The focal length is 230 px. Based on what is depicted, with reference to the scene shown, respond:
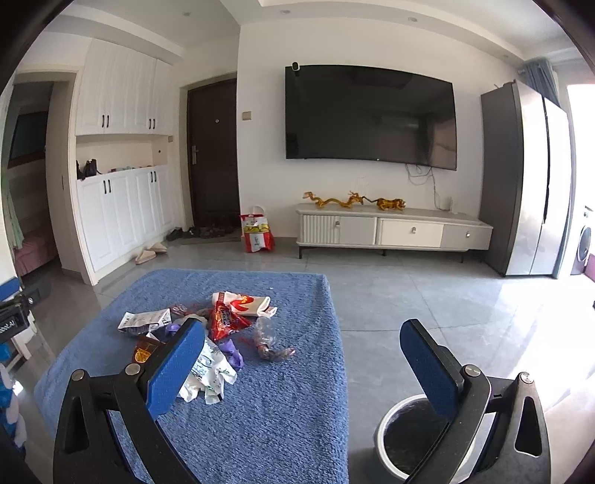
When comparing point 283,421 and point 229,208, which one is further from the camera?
point 229,208

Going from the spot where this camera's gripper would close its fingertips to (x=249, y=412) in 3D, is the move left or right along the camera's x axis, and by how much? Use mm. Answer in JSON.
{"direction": "left", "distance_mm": 74}

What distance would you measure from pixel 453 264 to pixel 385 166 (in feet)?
3.436

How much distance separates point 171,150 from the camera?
7.771 feet

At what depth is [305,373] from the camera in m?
0.319

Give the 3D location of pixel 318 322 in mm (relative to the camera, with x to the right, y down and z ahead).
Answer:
(32, 135, 433)

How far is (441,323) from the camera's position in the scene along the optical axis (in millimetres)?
1038

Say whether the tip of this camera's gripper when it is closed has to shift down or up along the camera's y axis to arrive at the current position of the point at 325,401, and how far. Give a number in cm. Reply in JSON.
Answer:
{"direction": "down", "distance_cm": 16.7}

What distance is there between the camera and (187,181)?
2645 mm

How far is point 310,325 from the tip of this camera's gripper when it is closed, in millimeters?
316

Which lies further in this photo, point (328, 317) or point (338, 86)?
point (338, 86)

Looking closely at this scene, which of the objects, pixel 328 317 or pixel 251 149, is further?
pixel 251 149

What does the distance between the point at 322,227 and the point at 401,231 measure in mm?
646

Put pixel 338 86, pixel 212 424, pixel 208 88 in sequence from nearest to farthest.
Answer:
pixel 212 424 < pixel 338 86 < pixel 208 88

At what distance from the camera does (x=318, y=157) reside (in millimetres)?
1798

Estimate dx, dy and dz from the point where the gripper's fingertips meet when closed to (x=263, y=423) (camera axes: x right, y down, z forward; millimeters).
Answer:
(-52, 185, 107)

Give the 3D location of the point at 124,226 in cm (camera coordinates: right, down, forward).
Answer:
(-180.7, -28.0, 179.1)

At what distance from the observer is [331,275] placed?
1.613 m

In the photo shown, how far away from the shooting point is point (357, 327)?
108.4cm

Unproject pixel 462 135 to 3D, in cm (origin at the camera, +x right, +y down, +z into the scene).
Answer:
(149.0, -110.6, 154.4)

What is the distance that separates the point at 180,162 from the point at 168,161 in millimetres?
169

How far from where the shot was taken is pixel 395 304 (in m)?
1.243

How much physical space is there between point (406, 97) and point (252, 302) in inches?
79.19

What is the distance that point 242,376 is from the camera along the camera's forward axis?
1.029ft

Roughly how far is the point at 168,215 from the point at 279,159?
166.2 cm

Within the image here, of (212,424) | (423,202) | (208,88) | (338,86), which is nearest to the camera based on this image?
(212,424)

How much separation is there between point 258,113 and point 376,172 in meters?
1.179
